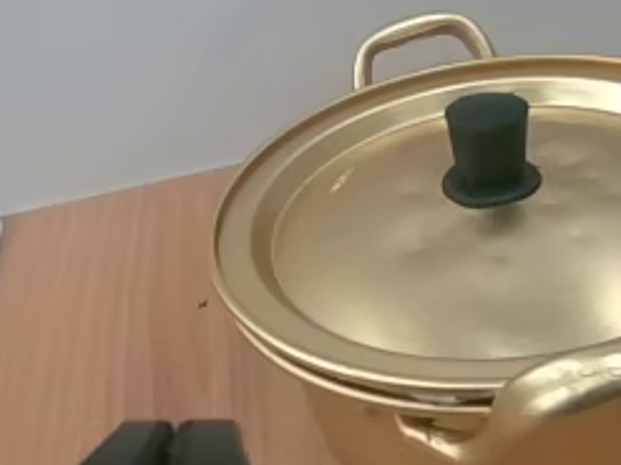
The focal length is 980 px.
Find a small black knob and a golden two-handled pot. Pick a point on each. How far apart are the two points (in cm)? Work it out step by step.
Small black knob: at (489, 174), depth: about 27.0 cm
Golden two-handled pot: at (516, 267), depth: about 25.0 cm
Offset in the image plane: about 2.6 cm
Depth offset = 27.0 - 25.0 = 2.0 cm
Distance = sqrt(offset in the image plane^2 + depth offset^2) = sqrt(2.6^2 + 2.0^2) = 3.3 cm
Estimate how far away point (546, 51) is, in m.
0.481
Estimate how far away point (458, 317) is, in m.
0.243
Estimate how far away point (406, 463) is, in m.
0.252
